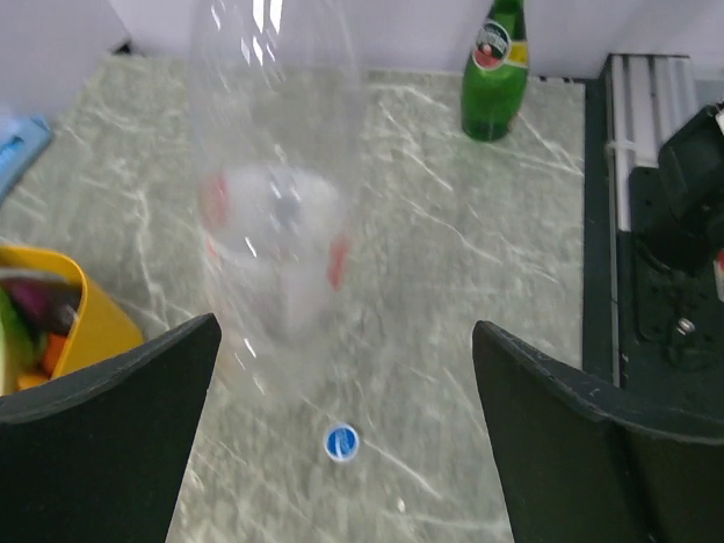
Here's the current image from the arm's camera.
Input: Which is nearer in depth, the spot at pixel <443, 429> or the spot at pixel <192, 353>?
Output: the spot at pixel <192, 353>
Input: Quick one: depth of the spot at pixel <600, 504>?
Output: 7.5cm
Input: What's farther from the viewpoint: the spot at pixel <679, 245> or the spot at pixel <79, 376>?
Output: the spot at pixel <679, 245>
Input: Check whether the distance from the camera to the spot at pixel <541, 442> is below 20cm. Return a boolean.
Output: true
